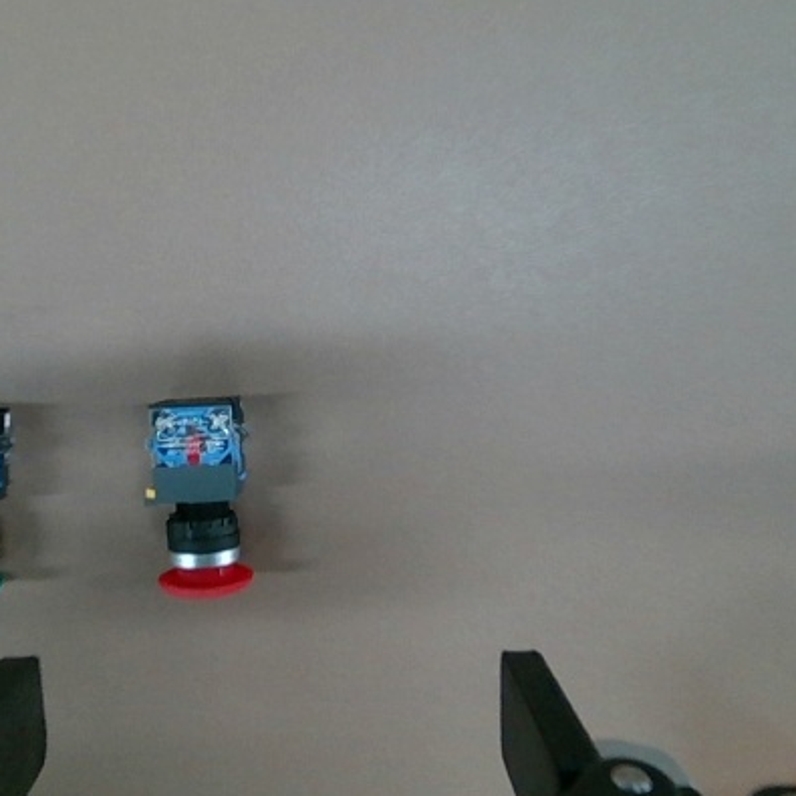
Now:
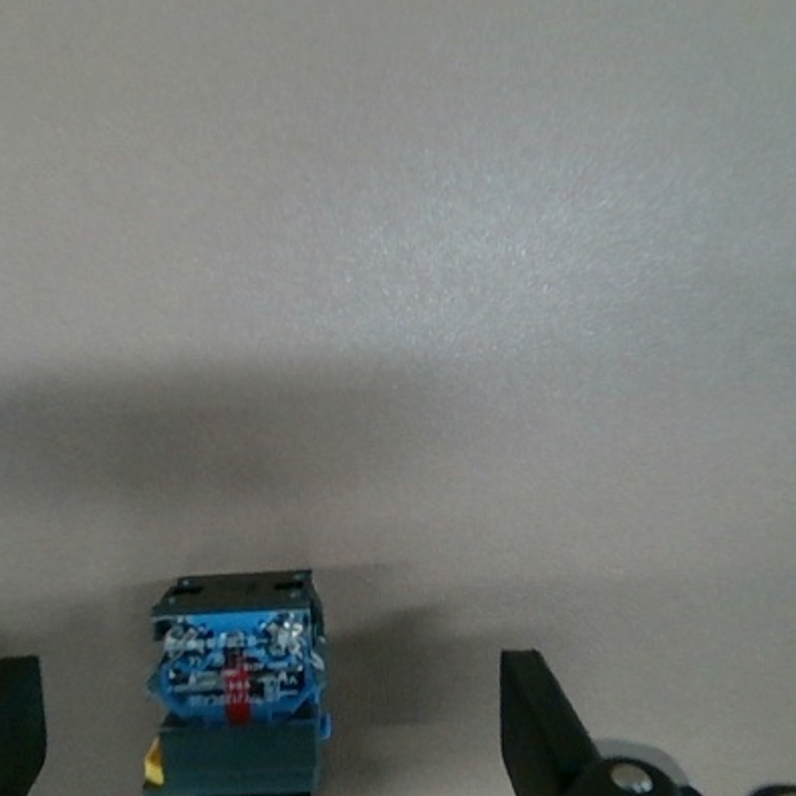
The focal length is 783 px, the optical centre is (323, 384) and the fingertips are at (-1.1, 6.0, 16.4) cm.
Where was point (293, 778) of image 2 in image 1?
[222, 494]
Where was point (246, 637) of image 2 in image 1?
[198, 420]
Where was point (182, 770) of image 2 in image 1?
[164, 491]
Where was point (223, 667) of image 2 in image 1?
[185, 435]
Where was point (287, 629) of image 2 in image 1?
[219, 417]
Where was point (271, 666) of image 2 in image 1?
[210, 435]
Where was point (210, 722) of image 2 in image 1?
[179, 464]
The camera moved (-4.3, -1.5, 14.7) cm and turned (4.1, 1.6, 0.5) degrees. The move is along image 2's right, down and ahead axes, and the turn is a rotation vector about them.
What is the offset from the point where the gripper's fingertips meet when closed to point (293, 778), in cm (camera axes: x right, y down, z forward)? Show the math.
Match in image 1: (222, 494)
Lens distortion: small
Corrected for the turn = (222, 494) rotated by (-4.1, -1.6, -0.5) degrees = (199, 553)
Disparity in y = 553 - 778 = -225 px
Pixels from centre = 553 - 384 = 169 px
Depth = (focal length × move down - pixels from centre × move ahead) / disparity = (783 × (-1.5) - 169 × 14.7) / (-225) = (-1174.5 - 2484.3) / (-225) = -3658.8 / (-225) = 16.3 cm
Right of the camera = (x - centre x) × depth / focal length = (293 - 323) × 16.3 / 783 = -0.6 cm
Down from the camera = (y - centre y) × depth / focal length = (778 - 384) × 16.3 / 783 = 8.2 cm
Offset = (right, down, depth) - fingertips = (-0.6, 8.2, 16.3) - (-1.1, 6.0, 16.4) = (0.5, 2.2, -0.1) cm
Between the fingers? no
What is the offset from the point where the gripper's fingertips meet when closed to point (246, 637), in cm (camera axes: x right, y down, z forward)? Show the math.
Match in image 1: (198, 420)
Lens distortion: small
Corrected for the turn = (198, 420) rotated by (-4.1, -1.6, -0.5) degrees = (175, 478)
Disparity in y = 478 - 637 = -159 px
Pixels from centre = 478 - 384 = 94 px
Depth = (focal length × move down - pixels from centre × move ahead) / disparity = (783 × (-1.5) - 94 × 14.7) / (-159) = (-1174.5 - 1381.8) / (-159) = -2556.3 / (-159) = 16.1 cm
Right of the camera = (x - centre x) × depth / focal length = (246 - 323) × 16.1 / 783 = -1.6 cm
Down from the camera = (y - centre y) × depth / focal length = (637 - 384) × 16.1 / 783 = 5.2 cm
Offset = (right, down, depth) - fingertips = (-1.6, 5.2, 16.1) - (-1.1, 6.0, 16.4) = (-0.5, -0.8, -0.3) cm
Between the fingers? yes
